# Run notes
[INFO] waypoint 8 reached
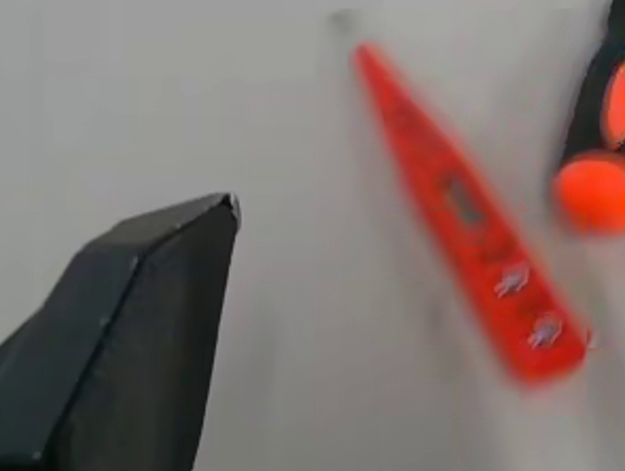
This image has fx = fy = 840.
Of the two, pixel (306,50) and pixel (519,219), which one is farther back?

pixel (306,50)

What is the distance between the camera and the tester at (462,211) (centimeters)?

19.1

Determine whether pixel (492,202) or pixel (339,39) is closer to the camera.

pixel (492,202)

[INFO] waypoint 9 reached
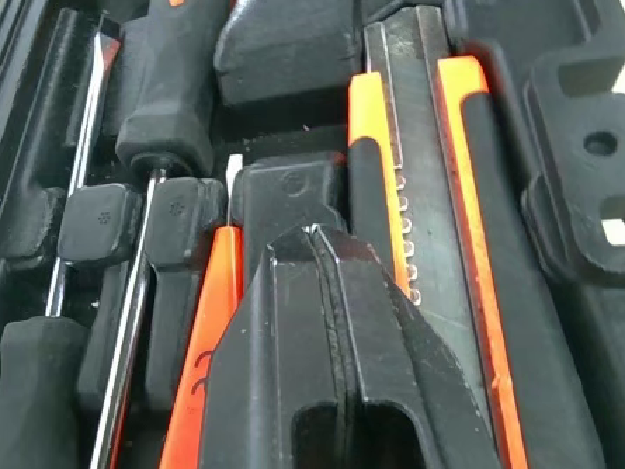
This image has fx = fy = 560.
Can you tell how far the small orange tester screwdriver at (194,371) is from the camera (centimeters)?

10.0

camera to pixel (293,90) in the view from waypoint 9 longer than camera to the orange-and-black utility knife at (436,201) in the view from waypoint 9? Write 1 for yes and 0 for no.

1

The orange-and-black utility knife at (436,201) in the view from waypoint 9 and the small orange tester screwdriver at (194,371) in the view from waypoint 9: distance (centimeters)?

5.4

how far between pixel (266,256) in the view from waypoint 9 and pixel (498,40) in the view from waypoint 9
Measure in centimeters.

6.9

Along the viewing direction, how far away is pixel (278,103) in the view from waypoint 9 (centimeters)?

13.2

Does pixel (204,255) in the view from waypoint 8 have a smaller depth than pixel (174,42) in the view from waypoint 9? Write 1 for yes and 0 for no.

1

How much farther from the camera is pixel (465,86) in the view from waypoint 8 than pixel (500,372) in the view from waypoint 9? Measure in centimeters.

13.2

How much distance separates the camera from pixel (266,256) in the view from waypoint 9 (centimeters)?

8.6

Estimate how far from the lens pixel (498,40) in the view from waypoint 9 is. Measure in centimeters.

11.6

